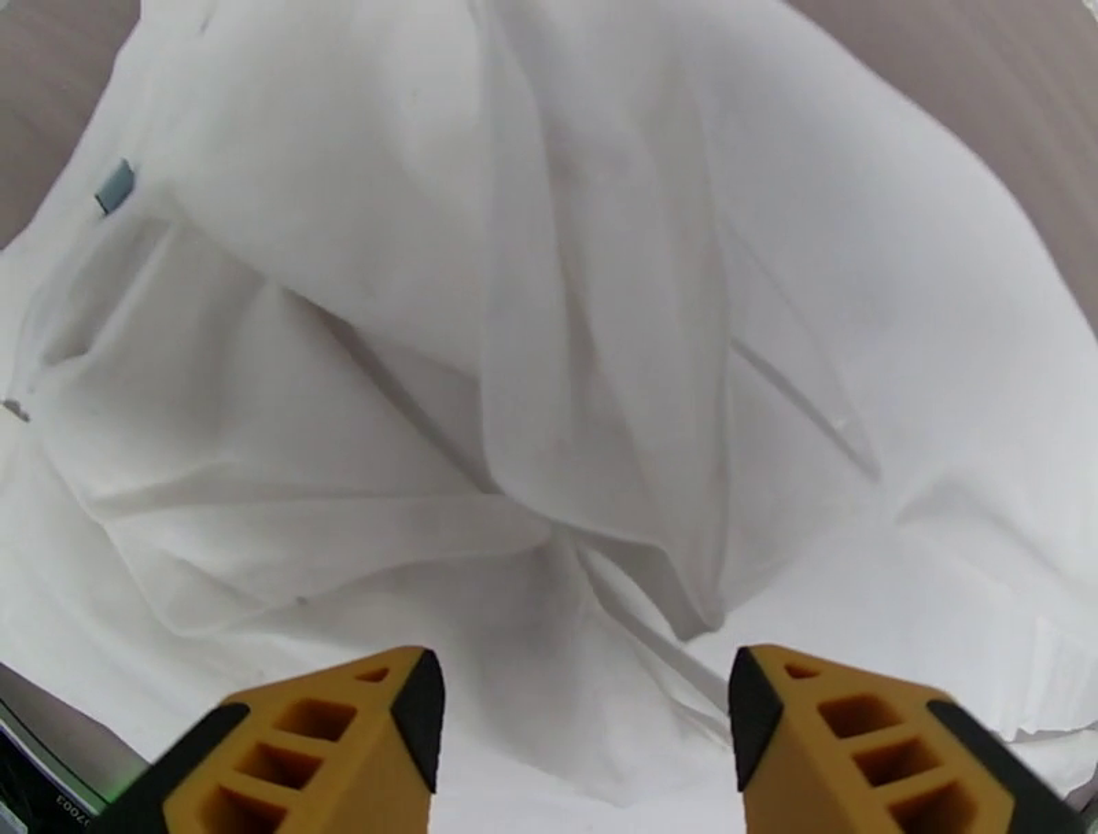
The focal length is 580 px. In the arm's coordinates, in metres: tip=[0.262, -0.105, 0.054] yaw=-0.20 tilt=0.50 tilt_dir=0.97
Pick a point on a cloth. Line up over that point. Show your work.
Cloth: at (581, 349)
Spot straight below the gripper: (532, 599)
Error right in the image: about 0.012 m
Error up in the image: about 0.062 m
Image right, in the arm's axes = (cos(yaw), sin(yaw)) = (cos(-0.20), sin(-0.20)) = (0.980, -0.199)
Image up, in the arm's axes = (-sin(yaw), cos(yaw)) = (0.199, 0.980)
Move = error right * image right + error up * image up = 0.012 * (0.980, -0.199) + 0.062 * (0.199, 0.980) = (0.024, 0.058) m
New position = tip + move = (0.262, -0.105) + (0.024, 0.058) = (0.286, -0.047) m
Distance to move = sqrt(0.024^2 + 0.058^2) = 0.063 m
Lined up before moving (within 0.02 m)? 0.063 >= 0.02, so no
